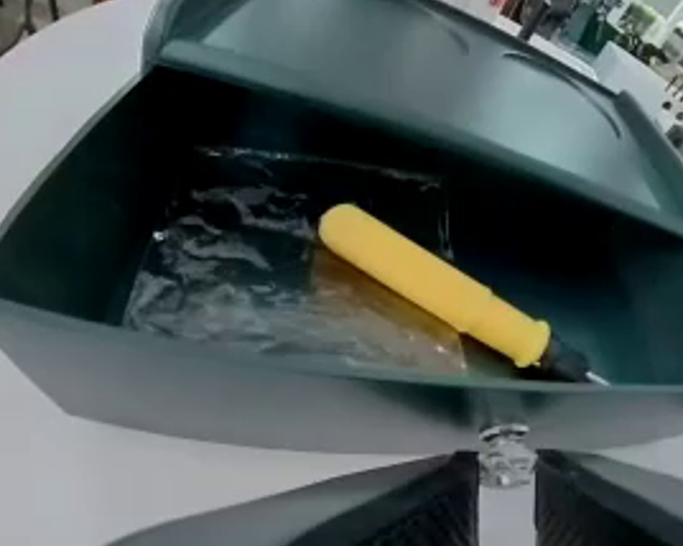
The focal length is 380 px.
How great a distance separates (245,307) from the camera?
0.449 ft

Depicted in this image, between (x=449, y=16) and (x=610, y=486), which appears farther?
(x=449, y=16)

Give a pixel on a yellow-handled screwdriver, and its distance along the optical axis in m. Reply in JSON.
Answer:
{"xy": [437, 289], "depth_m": 0.138}

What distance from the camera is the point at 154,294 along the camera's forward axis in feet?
0.509

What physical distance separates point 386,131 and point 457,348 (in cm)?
8.2

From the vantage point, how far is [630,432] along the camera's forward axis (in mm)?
113

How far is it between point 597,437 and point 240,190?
17.0cm

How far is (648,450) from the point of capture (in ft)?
0.421

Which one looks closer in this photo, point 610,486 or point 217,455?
point 610,486

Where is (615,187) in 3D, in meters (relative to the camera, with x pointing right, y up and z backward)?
(0.114, 0.039, -0.134)

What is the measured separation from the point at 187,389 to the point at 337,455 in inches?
2.28

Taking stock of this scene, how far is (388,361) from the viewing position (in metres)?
0.133

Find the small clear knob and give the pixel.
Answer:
(503,447)

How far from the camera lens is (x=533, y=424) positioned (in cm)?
10.9

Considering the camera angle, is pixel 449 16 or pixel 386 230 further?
pixel 449 16

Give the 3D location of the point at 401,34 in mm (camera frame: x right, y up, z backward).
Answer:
(20, 109, -162)

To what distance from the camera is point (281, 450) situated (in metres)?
0.127

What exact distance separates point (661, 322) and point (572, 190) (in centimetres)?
9.5

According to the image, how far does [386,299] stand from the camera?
14.7 cm
